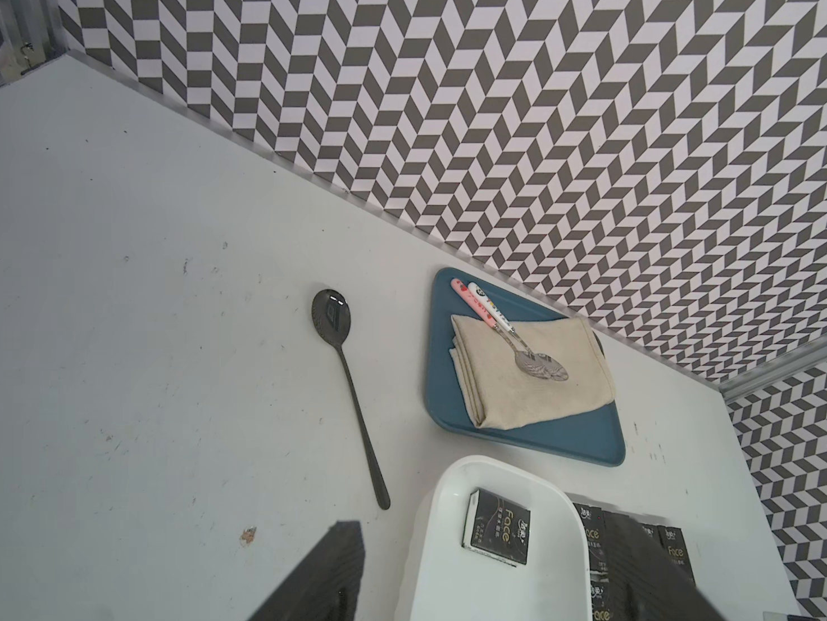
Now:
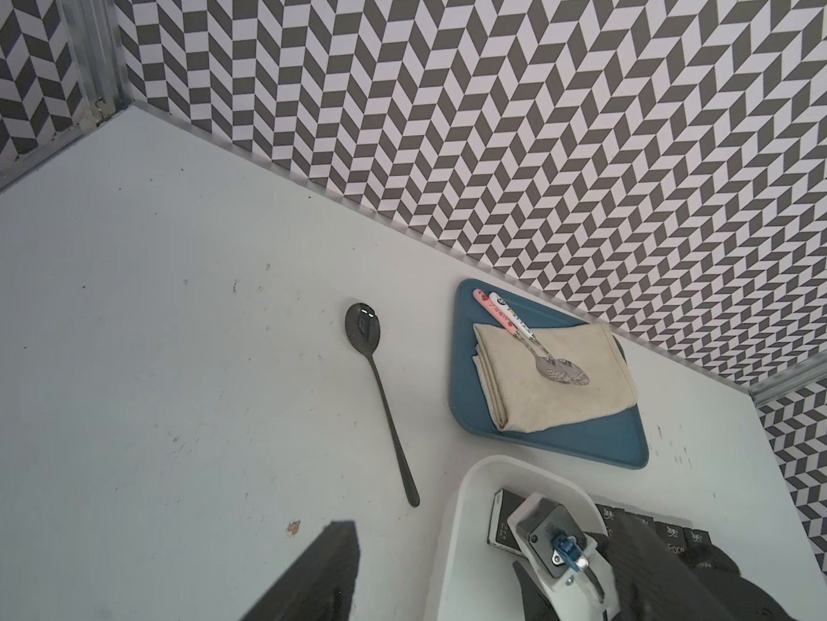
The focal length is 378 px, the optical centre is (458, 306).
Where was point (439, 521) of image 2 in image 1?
[411, 525]
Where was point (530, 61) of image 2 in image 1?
[518, 37]
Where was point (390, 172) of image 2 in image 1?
[364, 150]
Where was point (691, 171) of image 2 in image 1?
[677, 165]
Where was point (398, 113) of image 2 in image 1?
[375, 85]
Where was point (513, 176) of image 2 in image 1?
[496, 161]
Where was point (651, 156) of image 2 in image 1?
[638, 148]
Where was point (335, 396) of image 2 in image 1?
[299, 391]
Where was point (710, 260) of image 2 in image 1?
[690, 257]
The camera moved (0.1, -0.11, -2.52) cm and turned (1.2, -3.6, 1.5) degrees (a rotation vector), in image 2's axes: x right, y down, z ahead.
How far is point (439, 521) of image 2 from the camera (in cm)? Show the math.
In image 1: (411, 525)
Lens distortion: small, but non-square pixels can throw off triangulation
Depth: about 37.1 cm
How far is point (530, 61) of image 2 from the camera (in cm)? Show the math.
In image 1: (518, 37)
Lens distortion: small, but non-square pixels can throw off triangulation
Depth: about 42.0 cm
